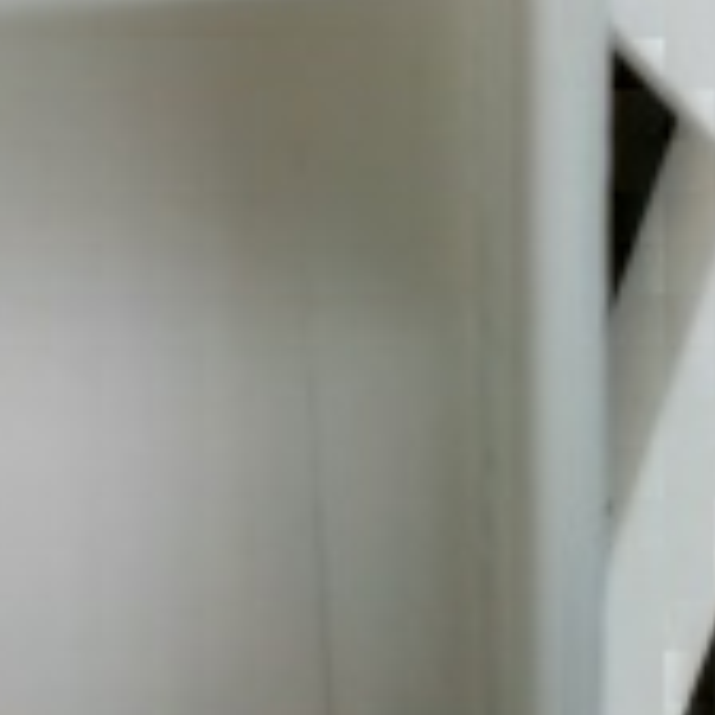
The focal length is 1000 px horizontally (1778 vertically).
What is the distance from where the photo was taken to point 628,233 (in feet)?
0.599

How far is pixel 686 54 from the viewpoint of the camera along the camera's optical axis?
5.93 inches

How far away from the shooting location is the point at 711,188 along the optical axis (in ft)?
0.537

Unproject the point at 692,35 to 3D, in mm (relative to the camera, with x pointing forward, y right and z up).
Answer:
(150, 51, 28)

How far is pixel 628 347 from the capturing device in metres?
0.177

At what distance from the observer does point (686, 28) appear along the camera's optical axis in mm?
150

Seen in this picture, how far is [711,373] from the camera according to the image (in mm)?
159

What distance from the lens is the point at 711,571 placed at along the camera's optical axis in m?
0.165

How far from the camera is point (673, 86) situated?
15.2 centimetres

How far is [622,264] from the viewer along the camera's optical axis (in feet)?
0.603

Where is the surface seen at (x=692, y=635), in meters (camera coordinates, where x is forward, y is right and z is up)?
(0.166, 0.057, -0.027)
